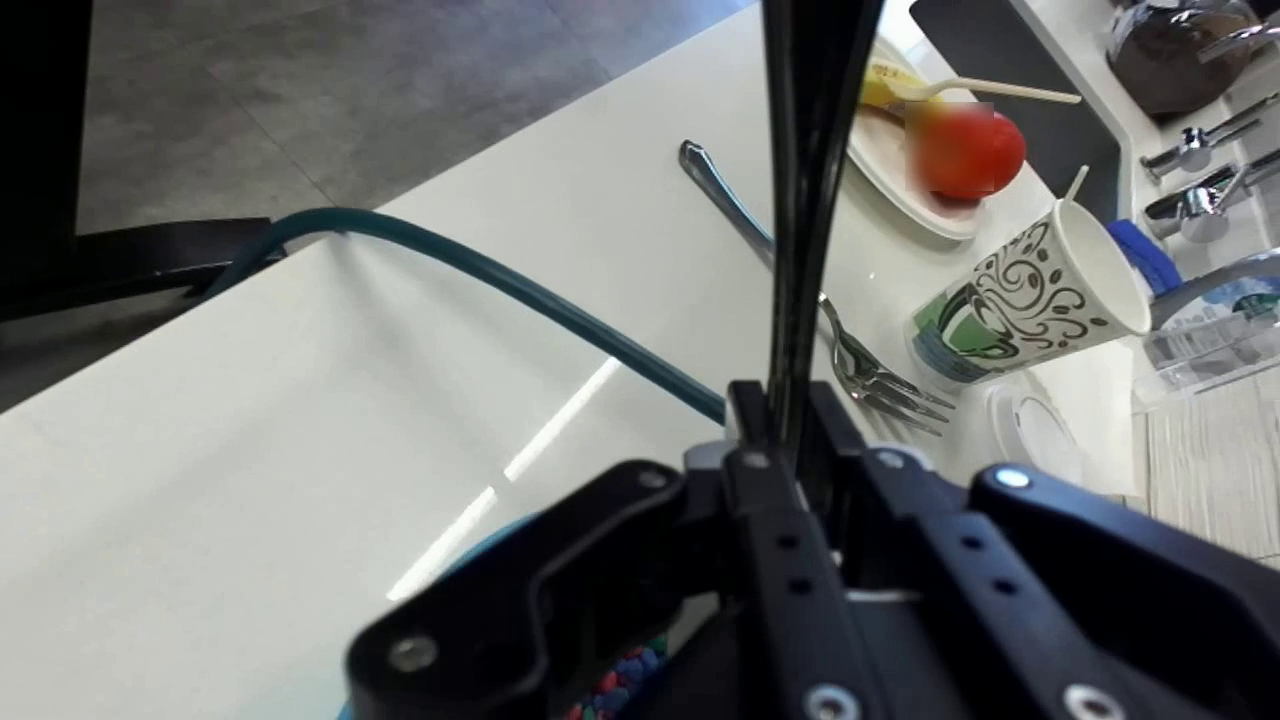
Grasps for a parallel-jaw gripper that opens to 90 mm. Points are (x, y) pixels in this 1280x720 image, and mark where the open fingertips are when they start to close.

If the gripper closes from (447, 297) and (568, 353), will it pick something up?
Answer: No

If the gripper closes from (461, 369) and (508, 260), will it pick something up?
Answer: Yes

